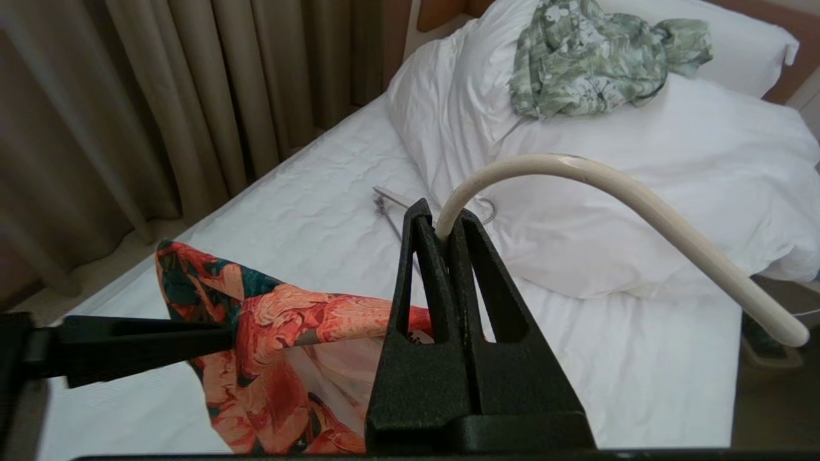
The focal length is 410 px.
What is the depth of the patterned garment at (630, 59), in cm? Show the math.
Real size ≈ 42.6 cm
Edge pixels: (514, 59), (711, 59)
Size in pixels = 711 − 514 = 197 px
Depth = focal length × real size / size in pixels = 410 × 42.6 / 197 = 88.7 cm
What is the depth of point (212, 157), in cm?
155.8
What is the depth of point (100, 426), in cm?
67.9
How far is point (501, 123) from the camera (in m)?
0.92
